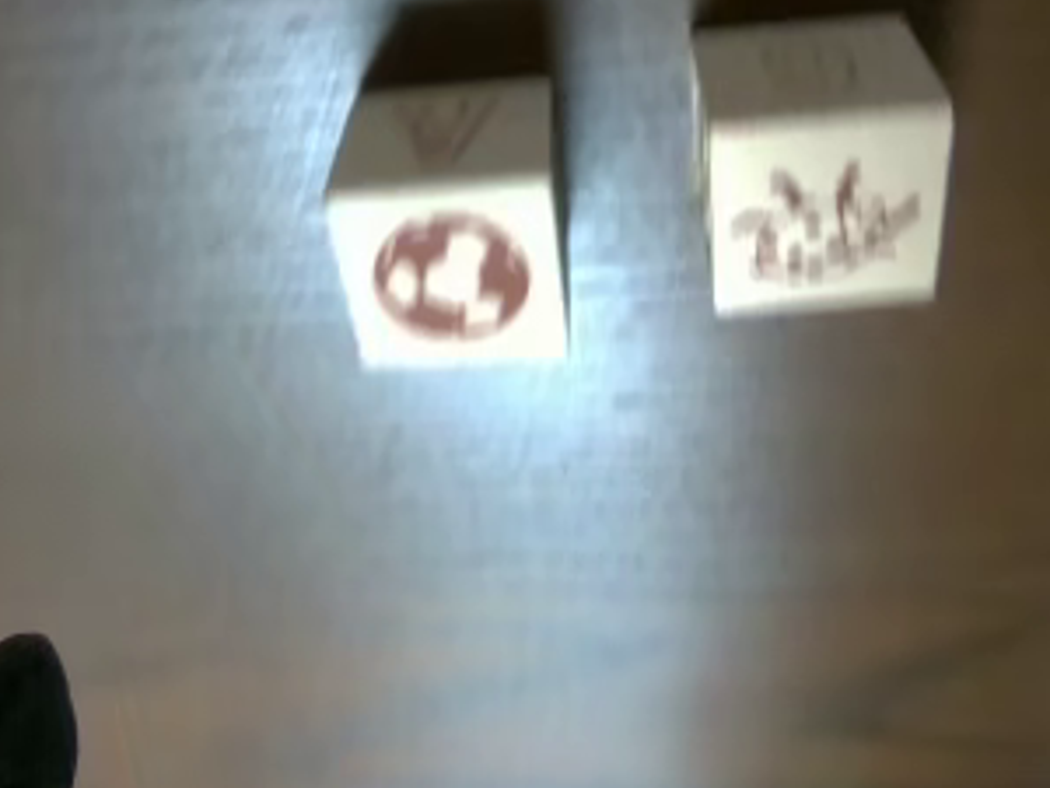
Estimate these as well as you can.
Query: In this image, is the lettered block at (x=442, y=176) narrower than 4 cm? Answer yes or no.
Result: Yes.
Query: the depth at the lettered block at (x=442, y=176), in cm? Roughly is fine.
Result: 15
